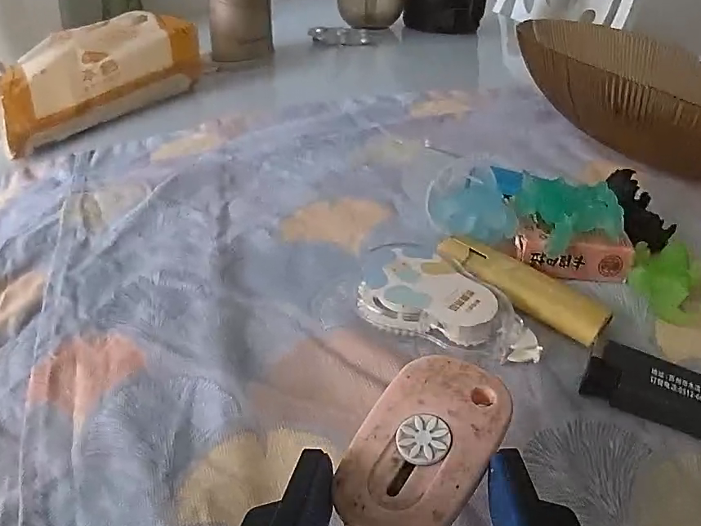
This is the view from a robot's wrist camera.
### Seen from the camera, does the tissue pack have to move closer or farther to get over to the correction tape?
closer

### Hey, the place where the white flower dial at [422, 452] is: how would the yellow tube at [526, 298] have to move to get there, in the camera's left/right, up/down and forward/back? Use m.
0.044 m to the left; 0.041 m down; 0.084 m back

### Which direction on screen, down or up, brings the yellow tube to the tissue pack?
up

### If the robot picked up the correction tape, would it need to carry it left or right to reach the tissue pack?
left

